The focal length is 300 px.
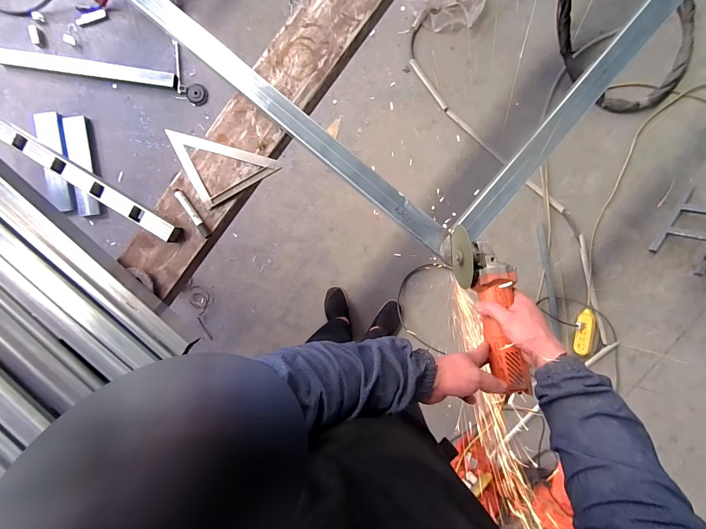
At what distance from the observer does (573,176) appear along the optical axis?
138.4 cm

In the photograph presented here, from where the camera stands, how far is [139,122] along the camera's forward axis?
152.1 centimetres

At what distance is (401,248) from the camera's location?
1415 mm

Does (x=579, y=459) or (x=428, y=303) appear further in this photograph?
(x=428, y=303)

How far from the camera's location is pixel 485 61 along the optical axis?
138.9 cm

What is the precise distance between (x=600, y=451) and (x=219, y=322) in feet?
4.535

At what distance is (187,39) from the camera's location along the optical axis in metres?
0.678

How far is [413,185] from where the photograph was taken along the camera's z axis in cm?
140.0

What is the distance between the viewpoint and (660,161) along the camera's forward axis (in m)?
1.383

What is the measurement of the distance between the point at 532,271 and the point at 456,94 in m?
0.890

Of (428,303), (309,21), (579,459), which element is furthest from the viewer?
(428,303)

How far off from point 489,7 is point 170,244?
1649mm

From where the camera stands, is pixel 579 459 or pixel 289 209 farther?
pixel 289 209

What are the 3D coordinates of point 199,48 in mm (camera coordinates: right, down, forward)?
(-337, -474, 669)

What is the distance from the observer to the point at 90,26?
5.300 ft

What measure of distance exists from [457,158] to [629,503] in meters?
1.289

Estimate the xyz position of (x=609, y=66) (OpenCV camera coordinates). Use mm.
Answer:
(506, -390, 601)

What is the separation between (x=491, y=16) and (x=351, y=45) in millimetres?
1099

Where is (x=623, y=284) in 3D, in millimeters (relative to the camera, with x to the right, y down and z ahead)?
(1228, 91, 1382)

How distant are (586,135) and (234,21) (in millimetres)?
1731

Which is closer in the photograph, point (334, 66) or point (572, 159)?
point (334, 66)

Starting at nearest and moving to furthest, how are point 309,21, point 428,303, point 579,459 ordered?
point 579,459
point 309,21
point 428,303

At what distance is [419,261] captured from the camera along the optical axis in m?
1.403
